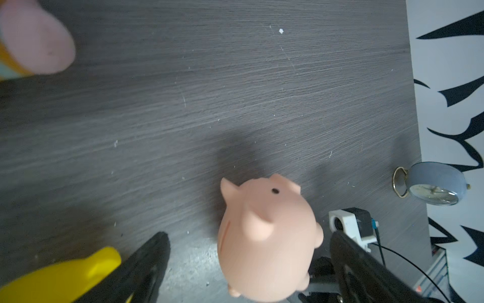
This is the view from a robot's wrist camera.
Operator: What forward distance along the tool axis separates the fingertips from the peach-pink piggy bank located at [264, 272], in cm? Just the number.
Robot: 1.3
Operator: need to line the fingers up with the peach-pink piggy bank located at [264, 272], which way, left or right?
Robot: right
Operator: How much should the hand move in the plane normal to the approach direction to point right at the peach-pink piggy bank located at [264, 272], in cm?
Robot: right: 1.4; down: 5.2
